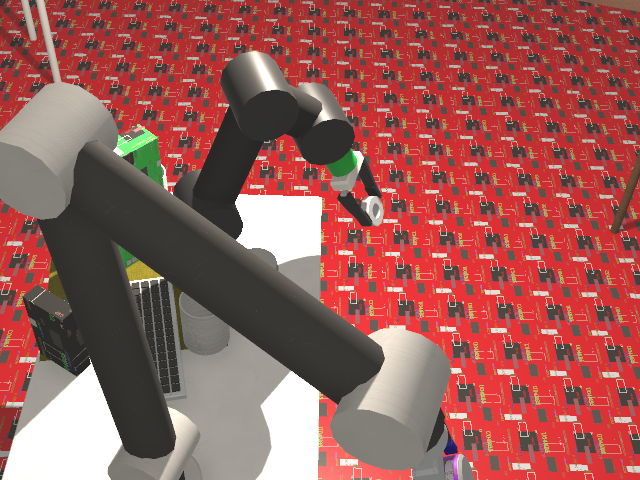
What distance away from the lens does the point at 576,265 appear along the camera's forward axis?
2.904 meters

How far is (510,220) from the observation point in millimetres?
3043

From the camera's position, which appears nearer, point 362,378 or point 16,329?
point 362,378

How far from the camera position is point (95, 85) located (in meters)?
3.509

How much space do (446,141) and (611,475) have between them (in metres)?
1.418

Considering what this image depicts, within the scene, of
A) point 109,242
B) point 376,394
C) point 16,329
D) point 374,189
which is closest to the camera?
point 376,394

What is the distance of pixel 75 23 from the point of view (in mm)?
3815

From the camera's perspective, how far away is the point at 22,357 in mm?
2580

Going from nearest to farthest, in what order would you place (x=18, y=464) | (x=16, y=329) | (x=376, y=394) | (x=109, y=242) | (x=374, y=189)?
(x=376, y=394) → (x=109, y=242) → (x=18, y=464) → (x=374, y=189) → (x=16, y=329)

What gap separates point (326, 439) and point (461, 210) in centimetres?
103.0

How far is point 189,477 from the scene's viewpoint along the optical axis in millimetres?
1498

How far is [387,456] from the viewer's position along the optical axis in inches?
38.24

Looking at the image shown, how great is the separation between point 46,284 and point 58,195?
1.917 metres

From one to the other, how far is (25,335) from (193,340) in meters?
1.140

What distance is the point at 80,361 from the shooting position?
1.661 meters

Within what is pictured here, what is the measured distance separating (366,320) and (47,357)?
121.2 cm

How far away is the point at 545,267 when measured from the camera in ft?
9.492

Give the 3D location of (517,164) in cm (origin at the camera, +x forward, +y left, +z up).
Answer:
(325.0, -72.3, 27.6)

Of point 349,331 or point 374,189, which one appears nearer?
point 349,331

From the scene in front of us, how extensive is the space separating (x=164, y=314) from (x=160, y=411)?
0.463 m

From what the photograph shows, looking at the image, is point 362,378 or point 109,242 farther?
point 109,242

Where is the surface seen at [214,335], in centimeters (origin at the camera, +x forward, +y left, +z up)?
(168.4, 20.0, -18.1)

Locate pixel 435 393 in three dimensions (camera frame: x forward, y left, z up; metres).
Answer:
(0.970, -0.126, -0.168)
